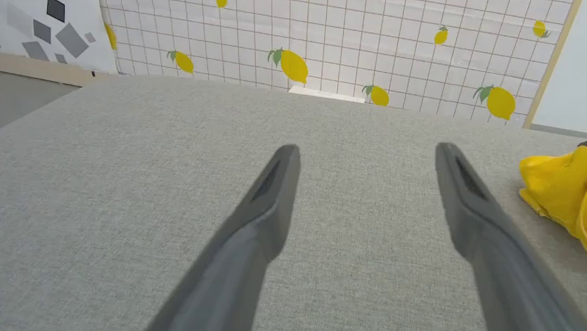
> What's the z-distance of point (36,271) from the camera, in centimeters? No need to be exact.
About 24 centimeters.
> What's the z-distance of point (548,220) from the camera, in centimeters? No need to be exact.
About 26 centimeters.
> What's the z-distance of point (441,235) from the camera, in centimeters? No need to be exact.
About 25 centimeters.
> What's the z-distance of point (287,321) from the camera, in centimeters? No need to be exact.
About 21 centimeters.
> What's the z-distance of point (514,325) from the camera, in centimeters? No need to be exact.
About 6 centimeters.
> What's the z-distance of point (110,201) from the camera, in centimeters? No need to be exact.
About 29 centimeters.
